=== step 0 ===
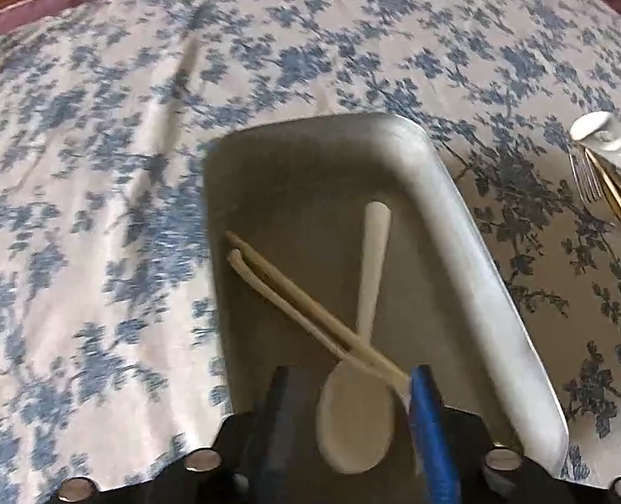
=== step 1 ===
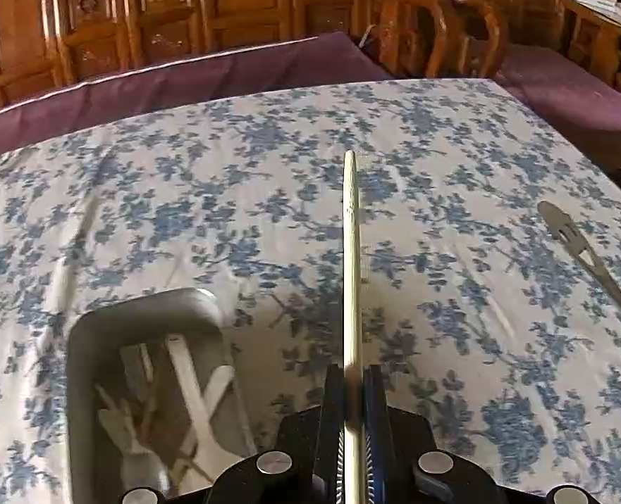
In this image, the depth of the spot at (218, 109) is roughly sixty-three centimetres.
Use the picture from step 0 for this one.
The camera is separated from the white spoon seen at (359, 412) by eighteen centimetres.
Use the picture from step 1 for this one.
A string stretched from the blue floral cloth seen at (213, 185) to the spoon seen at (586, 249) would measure forty-three centimetres.
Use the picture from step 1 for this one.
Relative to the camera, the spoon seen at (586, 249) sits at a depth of forty-one centimetres.
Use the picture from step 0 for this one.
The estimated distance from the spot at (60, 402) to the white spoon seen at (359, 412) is sixteen centimetres.
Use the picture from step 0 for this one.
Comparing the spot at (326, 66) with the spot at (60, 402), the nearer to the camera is the spot at (60, 402).
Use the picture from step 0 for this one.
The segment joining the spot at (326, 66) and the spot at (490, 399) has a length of thirty centimetres.
